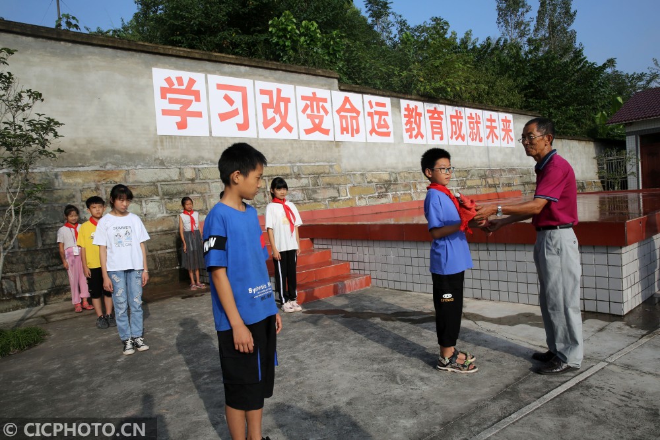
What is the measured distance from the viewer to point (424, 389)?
3.20 metres

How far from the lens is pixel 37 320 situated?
19.8 feet

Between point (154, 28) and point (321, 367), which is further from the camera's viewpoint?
point (154, 28)

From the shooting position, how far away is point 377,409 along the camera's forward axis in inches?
116

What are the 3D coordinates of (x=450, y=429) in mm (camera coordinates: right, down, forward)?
(702, 1220, 2641)

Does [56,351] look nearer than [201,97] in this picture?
Yes

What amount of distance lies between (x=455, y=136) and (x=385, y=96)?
3292 mm

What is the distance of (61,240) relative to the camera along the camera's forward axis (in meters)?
6.48

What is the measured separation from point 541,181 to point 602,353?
1.51m

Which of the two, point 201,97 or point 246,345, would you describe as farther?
point 201,97

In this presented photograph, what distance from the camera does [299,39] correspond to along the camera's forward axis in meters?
14.4

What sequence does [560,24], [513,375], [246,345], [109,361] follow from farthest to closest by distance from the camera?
[560,24] → [109,361] → [513,375] → [246,345]

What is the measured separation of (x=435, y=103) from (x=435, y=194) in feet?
35.7

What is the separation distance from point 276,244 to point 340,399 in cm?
289

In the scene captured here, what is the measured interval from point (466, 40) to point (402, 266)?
2286cm

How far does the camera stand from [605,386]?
304 cm

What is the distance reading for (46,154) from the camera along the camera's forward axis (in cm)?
586

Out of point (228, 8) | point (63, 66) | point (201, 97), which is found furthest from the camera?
point (228, 8)

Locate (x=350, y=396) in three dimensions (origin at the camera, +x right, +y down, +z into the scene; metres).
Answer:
(0.14, 1.23, 3.17)

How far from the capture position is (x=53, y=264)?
22.0 feet

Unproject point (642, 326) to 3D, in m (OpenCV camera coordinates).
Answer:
(2.90, 0.99, 4.21)

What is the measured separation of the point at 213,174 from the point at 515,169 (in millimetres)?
12130

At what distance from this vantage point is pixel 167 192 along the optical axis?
796cm
